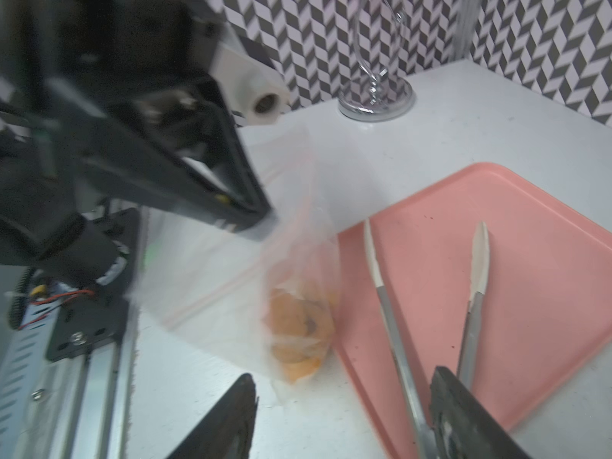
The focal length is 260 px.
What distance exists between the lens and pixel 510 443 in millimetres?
58

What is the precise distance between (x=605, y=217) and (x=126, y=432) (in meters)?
0.541

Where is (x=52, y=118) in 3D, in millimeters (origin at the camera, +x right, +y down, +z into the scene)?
(-95, -39, 106)

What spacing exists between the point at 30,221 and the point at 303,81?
480mm

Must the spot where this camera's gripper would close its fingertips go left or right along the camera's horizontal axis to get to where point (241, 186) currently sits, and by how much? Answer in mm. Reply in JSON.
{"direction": "left", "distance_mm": 44}

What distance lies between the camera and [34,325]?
30.3 centimetres

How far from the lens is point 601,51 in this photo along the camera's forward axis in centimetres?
38.4

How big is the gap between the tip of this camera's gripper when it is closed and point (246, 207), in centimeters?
8.7

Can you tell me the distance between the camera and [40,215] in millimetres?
247

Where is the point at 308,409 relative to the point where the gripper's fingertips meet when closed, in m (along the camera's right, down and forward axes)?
(-0.010, 0.084, 0.116)

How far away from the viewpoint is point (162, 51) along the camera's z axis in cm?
11.9

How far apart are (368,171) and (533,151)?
0.256 m

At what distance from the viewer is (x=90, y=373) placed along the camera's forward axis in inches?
10.22

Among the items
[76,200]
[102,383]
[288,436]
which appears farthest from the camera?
[102,383]

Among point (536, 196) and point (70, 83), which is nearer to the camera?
point (70, 83)

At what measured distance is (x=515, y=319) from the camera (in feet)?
0.733

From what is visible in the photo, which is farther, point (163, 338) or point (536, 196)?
point (536, 196)

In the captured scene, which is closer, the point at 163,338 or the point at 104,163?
the point at 104,163

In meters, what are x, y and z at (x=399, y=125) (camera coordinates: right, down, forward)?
(0.174, -0.178, 0.470)

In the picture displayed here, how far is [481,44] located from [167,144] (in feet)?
2.476

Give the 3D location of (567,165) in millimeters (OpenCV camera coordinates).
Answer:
(378, -87, 347)

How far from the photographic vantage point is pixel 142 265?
0.335 meters

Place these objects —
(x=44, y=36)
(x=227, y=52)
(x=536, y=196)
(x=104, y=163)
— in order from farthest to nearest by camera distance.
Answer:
(x=536, y=196), (x=227, y=52), (x=104, y=163), (x=44, y=36)

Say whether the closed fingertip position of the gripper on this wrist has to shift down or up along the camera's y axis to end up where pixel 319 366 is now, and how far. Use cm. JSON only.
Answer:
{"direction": "down", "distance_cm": 5.9}

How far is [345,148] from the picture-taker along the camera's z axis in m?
0.444

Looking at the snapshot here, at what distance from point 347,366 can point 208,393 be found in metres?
0.125

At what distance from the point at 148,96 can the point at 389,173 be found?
332 mm
